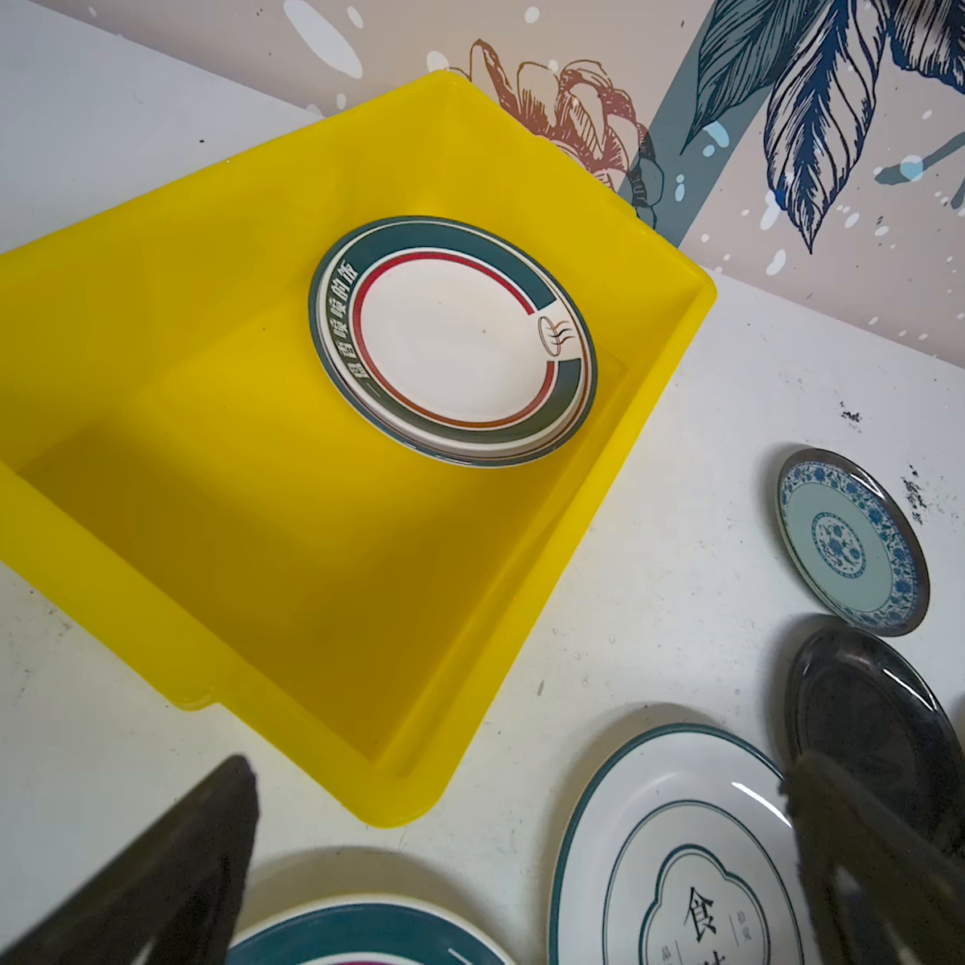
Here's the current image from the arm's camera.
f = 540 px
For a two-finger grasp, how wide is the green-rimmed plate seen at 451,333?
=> 19.3 cm
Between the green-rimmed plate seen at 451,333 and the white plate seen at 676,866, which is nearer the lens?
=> the white plate
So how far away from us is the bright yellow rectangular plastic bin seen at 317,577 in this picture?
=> 28.6 cm
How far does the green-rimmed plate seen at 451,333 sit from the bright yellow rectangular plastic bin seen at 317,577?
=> 18.0 cm
